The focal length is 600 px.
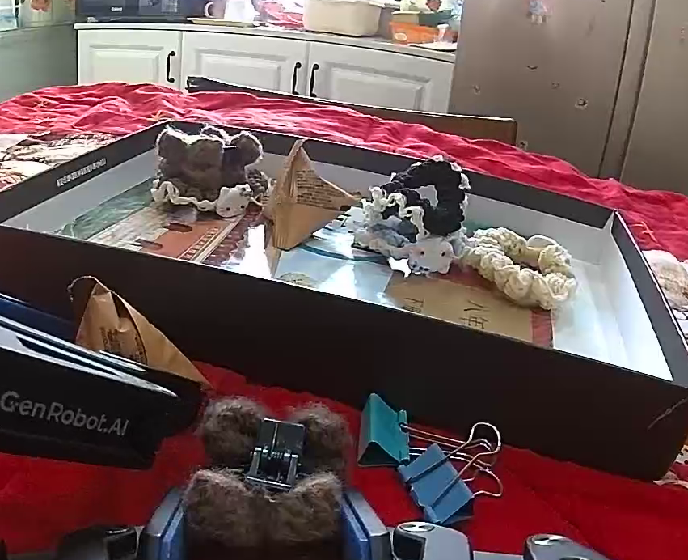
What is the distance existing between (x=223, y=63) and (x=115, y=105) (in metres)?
1.377

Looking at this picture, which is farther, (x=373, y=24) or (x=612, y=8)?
(x=373, y=24)

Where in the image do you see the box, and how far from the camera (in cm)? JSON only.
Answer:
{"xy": [351, 348], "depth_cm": 20.6}

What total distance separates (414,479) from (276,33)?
182.1 centimetres

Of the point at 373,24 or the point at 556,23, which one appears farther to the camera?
the point at 373,24

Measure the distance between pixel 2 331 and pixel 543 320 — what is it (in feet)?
0.808

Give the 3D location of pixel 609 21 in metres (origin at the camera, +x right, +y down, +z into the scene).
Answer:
(0.625, -0.608, 1.214)

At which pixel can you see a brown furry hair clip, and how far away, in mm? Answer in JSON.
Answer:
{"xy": [266, 502], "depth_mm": 124}

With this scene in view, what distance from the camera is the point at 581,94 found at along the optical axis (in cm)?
130.0

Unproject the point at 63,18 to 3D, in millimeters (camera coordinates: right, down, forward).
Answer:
(-1049, -1062, 2021)

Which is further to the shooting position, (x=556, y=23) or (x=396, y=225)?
(x=556, y=23)

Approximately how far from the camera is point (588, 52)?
49.53 inches

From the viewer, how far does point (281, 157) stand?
0.411m

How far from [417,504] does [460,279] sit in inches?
6.28

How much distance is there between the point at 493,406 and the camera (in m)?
0.201

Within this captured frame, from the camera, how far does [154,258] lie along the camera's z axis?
0.694 ft

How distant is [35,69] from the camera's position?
1.982m

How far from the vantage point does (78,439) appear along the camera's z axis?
0.347 ft

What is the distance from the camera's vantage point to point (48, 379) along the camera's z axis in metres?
0.098
